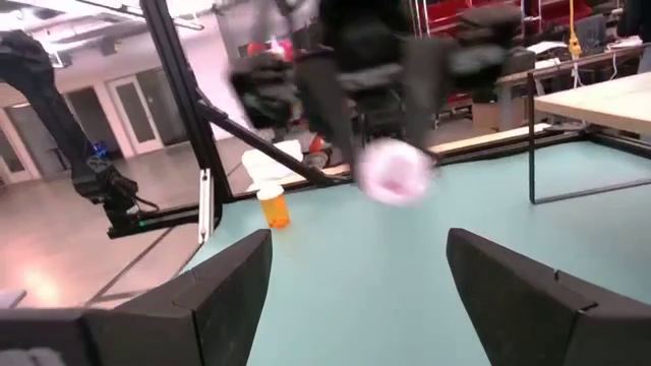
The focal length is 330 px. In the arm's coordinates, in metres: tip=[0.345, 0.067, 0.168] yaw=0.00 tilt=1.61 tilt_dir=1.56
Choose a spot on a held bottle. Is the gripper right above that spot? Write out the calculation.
Held bottle: at (393, 170)
Spot straight below the gripper: below the image
Offset right in the image: about 0.025 m
Offset up in the image: about 0.068 m
Image right, in the arm's axes = (cos(yaw), sin(yaw)) = (cos(0.00), sin(0.00)) = (1.000, 0.000)
Image up, in the arm's axes = (-sin(yaw), cos(yaw)) = (0.000, 1.000)
Move = offset right * image right + offset up * image up = 0.025 * (1.000, 0.000) + 0.068 * (0.000, 1.000) = (0.025, 0.068) m
Target = tip + move = (0.345, 0.067) + (0.025, 0.068) = (0.370, 0.135) m
Length of the move = sqrt(0.025^2 + 0.068^2) = 0.072 m
Lined up (within 0.02 m)? 0.072 >= 0.02, so no
